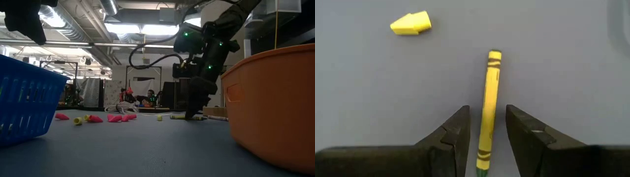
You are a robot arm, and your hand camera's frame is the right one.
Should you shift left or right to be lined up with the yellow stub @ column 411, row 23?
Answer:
Left.
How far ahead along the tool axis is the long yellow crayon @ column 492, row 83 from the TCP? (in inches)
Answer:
0.2 inches.
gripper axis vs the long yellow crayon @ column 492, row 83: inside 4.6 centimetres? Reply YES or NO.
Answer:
YES.
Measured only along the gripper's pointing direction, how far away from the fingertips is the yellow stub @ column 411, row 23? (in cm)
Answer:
1.6 centimetres.
